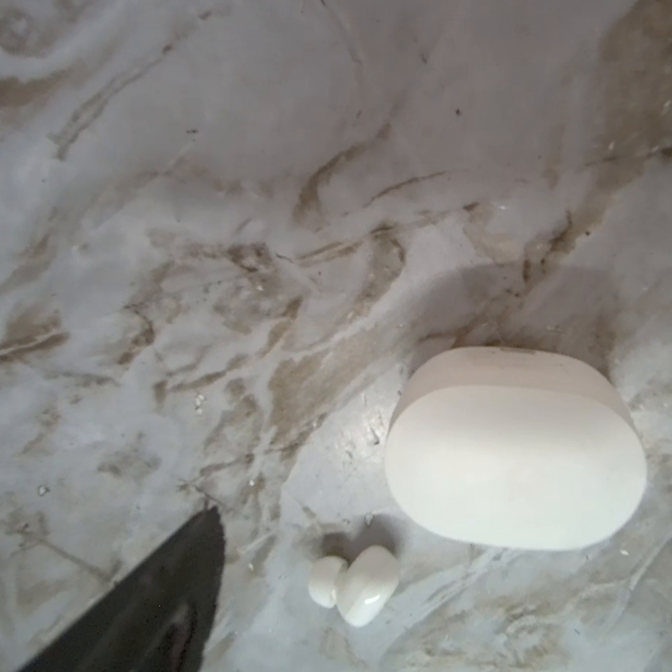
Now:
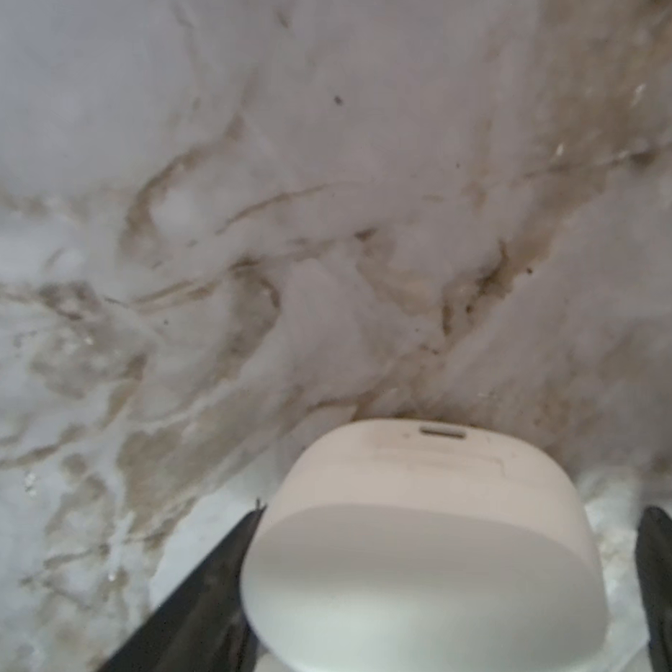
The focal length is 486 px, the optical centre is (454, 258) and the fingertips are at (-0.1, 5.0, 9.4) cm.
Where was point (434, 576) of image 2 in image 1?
[529, 439]
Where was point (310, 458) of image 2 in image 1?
[423, 370]
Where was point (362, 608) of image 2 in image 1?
[477, 464]
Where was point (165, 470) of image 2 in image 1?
[305, 391]
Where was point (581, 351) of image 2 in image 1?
[624, 293]
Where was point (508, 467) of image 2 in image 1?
[571, 369]
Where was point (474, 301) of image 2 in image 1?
[547, 256]
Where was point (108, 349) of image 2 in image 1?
[273, 294]
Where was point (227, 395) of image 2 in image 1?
[359, 330]
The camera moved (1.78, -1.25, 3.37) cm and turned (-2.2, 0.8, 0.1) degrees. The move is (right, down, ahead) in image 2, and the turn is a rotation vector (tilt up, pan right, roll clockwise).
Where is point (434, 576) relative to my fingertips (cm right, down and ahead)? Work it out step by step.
Same point in image 1: (529, 439)
Lens distortion: small
Without the rotation = (529, 439) rotated by (2.2, -0.8, -0.1) degrees = (521, 418)
Shift in y = 418 - 576 = -158 px
Pixels from centre = 418 - 258 = 160 px
Depth = (focal length · move down - pixels from centre · move ahead) / shift = (486 · (-1.25) - 160 · 3.37) / (-158) = (-607.5 - 539.2) / (-158) = -1146.7 / (-158) = 7.3 cm
Right of the camera ≈ -0.3 cm
Down from the camera ≈ 4.5 cm
From the fingertips = (right, down, depth) - fingertips = (-0.3, 4.5, 7.3) - (-0.1, 5.0, 9.4) = (-0.2, -0.5, -2.1) cm
If I closed now, would that point be between the fingertips? maybe
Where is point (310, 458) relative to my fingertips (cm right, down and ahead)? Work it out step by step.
Same point in image 1: (423, 370)
Lens distortion: small
Without the rotation = (423, 370) rotated by (2.2, -0.8, -0.1) degrees = (417, 351)
Shift in x = 417 - 310 = 107 px
Pixels from centre = 417 - 454 = -37 px
Depth = (focal length · move right - pixels from centre · move ahead) / shift = (486 · 1.78 - (-37) · 3.37) / 107 = (865.08 - (-124.69)) / 107 = 989.77 / 107 = 9.3 cm
Right of the camera ≈ -2.8 cm
Down from the camera ≈ 3.6 cm
From the fingertips = (right, down, depth) - fingertips = (-2.8, 3.6, 9.3) - (-0.1, 5.0, 9.4) = (-2.7, -1.4, -0.1) cm
If I closed now, would that point be between the fingertips? maybe
